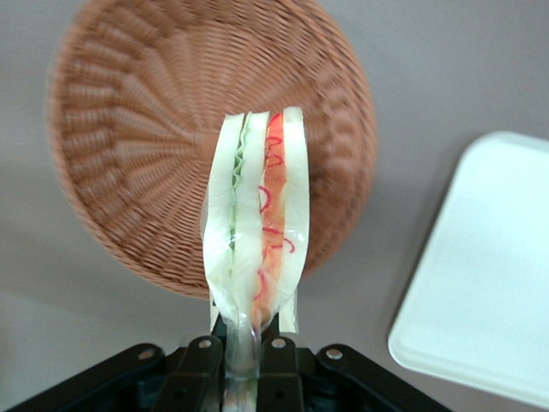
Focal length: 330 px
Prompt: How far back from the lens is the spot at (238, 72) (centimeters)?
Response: Maybe 30.4 centimeters.

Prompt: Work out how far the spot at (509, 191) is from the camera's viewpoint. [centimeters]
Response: 31.3 centimeters, roughly.

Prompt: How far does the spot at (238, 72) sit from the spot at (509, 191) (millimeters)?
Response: About 279 millimeters apart.

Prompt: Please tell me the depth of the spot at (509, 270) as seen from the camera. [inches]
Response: Its depth is about 13.2 inches.

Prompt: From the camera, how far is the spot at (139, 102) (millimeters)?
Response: I'd estimate 327 millimeters.

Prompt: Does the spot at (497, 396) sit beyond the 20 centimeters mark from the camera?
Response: yes

